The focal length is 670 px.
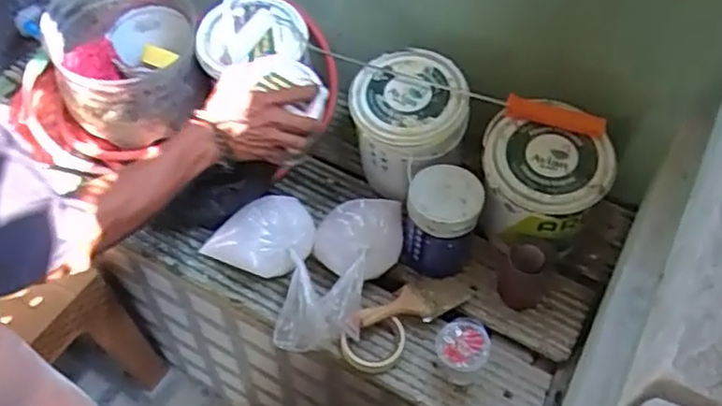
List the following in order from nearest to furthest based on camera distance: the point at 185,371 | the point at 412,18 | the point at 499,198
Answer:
1. the point at 499,198
2. the point at 412,18
3. the point at 185,371

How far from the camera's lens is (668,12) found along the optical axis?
3.243ft

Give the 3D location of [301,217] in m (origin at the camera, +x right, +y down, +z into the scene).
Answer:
(-0.091, 0.022, 1.016)

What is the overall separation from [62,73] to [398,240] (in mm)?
577

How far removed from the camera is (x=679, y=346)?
41.2 centimetres

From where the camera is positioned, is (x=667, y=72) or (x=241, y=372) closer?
(x=667, y=72)

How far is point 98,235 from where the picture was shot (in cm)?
67.7

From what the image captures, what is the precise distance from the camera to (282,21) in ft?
3.486

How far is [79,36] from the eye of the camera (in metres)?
1.134

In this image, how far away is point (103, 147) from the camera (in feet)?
3.723

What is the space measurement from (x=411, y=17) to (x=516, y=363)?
2.042ft

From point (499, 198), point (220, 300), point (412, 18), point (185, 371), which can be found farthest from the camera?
point (185, 371)

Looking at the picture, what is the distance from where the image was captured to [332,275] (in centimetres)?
103.3

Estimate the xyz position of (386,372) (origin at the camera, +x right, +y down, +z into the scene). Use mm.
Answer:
(37, 245, 960)

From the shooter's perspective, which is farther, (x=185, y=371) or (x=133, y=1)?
(x=185, y=371)

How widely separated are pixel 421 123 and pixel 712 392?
2.104 feet

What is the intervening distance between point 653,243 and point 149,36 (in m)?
0.837

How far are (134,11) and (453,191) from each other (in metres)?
0.627

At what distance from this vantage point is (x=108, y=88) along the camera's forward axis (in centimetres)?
101.2

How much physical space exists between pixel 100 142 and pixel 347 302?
0.535 m

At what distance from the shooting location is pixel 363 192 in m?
1.140

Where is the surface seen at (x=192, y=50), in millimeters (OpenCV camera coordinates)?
(-271, -246, 1071)

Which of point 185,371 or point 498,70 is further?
point 185,371
